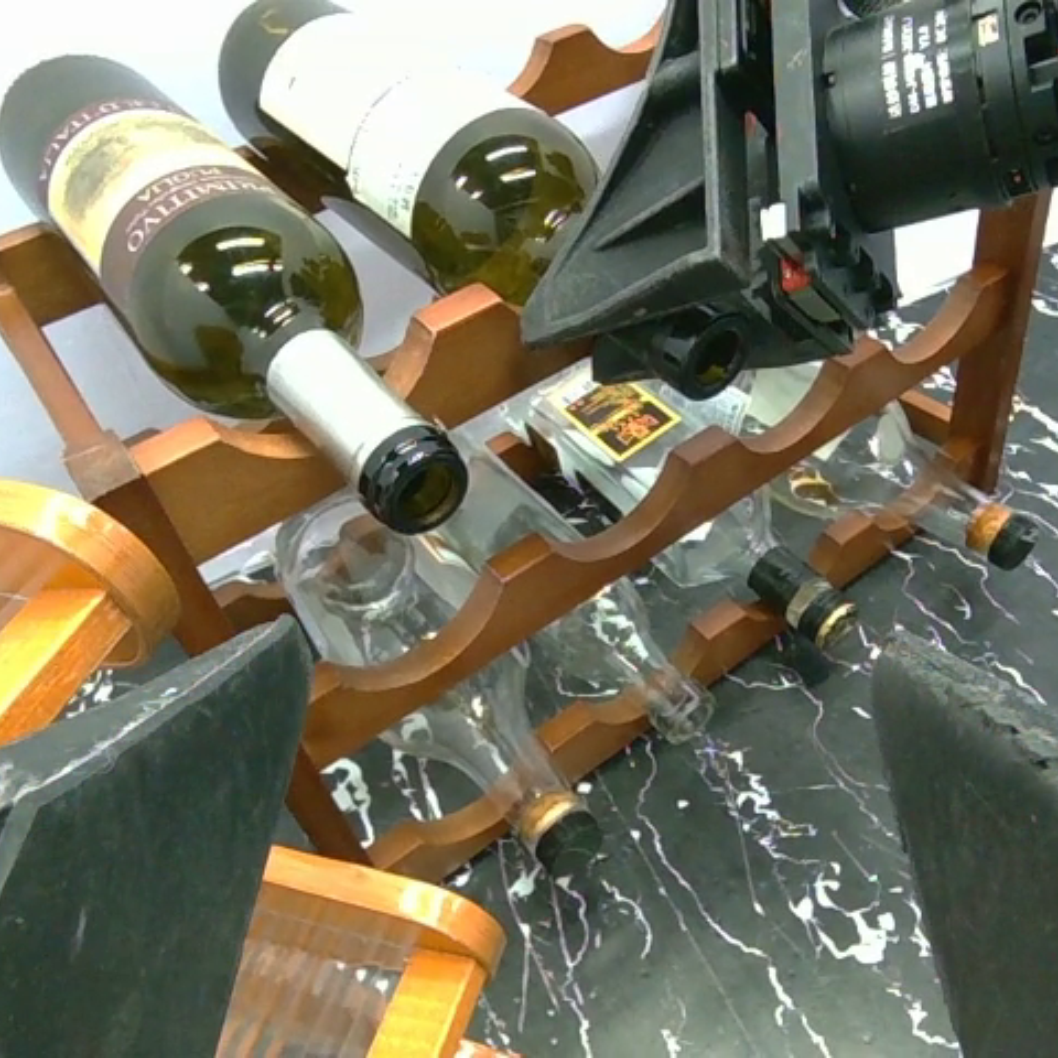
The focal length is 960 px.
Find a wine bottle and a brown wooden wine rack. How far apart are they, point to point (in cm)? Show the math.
Wine bottle: at (221, 270), depth ≈ 29.0 cm
Brown wooden wine rack: at (203, 483), depth ≈ 26.6 cm
Offset in the image plane ≈ 6.7 cm
Depth offset = 29.0 - 26.6 = 2.4 cm
Total distance = √(offset in the image plane² + depth offset²) = √(6.7² + 2.4²) = 7.1 cm
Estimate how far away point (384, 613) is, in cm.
48.0
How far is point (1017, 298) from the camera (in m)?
0.480
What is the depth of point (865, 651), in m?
0.505
